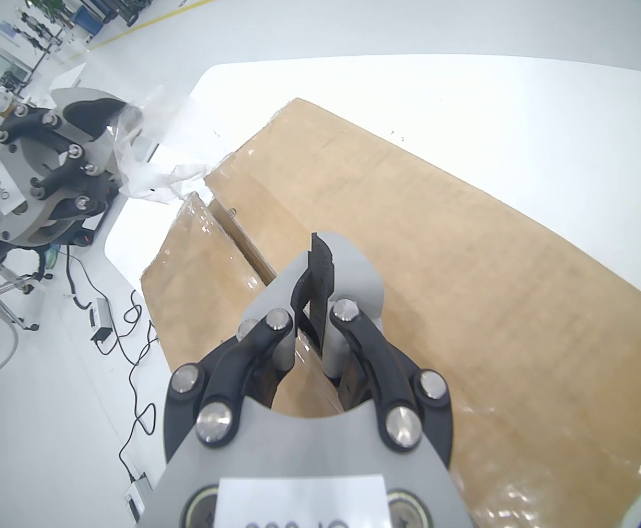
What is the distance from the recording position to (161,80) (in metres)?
2.15

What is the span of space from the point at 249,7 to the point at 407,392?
290.2cm

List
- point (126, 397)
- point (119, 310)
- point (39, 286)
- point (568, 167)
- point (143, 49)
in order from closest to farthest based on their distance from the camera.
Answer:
point (568, 167) < point (126, 397) < point (119, 310) < point (39, 286) < point (143, 49)

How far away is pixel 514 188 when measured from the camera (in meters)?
0.27

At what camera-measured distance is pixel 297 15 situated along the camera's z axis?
1576 mm

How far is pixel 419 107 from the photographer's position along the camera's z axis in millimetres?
349

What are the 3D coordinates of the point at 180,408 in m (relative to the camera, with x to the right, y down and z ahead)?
(-0.036, 0.037, 0.064)

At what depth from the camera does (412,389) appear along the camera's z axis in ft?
0.23

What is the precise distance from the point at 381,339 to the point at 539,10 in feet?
5.63

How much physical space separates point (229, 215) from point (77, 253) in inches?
100.64

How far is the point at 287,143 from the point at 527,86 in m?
0.33

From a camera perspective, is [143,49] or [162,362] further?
[143,49]

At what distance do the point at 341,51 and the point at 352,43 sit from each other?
2.85 inches

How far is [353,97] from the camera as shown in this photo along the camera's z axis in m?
0.41

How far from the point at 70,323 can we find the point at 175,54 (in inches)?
99.34

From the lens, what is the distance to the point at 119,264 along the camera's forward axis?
0.57 metres

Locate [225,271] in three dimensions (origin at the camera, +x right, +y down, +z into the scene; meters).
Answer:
(-0.057, 0.005, 0.147)

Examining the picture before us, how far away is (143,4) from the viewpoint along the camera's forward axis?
3.30m

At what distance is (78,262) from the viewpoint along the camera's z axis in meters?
1.84

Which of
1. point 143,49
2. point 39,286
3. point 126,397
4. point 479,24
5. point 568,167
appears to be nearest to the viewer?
point 568,167

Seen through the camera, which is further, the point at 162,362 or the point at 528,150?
the point at 162,362

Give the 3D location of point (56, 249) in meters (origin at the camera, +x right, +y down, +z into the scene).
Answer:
(-2.302, -0.117, 2.021)

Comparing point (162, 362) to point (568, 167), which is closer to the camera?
point (568, 167)
